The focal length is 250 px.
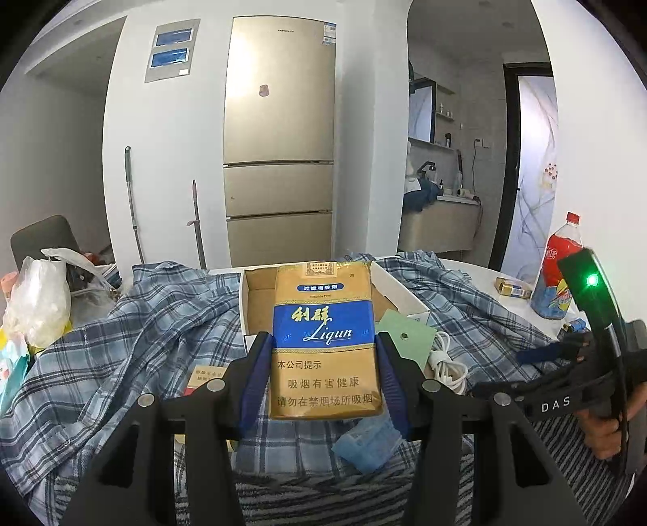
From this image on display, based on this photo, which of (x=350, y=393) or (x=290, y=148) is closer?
(x=350, y=393)

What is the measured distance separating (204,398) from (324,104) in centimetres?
124.6

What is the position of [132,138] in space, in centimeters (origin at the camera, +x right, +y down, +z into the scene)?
(-124.2, -87.6, 106.8)

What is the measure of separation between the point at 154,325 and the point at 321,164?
104.8 centimetres

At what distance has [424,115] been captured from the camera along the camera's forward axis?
1681mm

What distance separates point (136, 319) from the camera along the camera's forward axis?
27.3cm

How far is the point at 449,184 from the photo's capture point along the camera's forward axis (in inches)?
78.03

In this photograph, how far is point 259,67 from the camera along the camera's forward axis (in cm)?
81.2

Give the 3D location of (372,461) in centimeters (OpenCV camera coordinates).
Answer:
(3.7, 14.2, 14.5)

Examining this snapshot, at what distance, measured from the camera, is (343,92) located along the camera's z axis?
4.622ft

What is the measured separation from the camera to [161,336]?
10.32 inches

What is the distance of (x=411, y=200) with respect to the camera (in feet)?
4.705

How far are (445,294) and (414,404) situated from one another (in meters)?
0.392

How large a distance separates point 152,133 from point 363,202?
1.447 m

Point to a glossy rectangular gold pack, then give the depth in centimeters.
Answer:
(324, 340), 11.6 centimeters

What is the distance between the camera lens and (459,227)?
1.633m

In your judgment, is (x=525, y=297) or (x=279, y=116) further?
(x=279, y=116)

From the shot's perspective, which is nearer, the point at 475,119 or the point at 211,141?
the point at 211,141
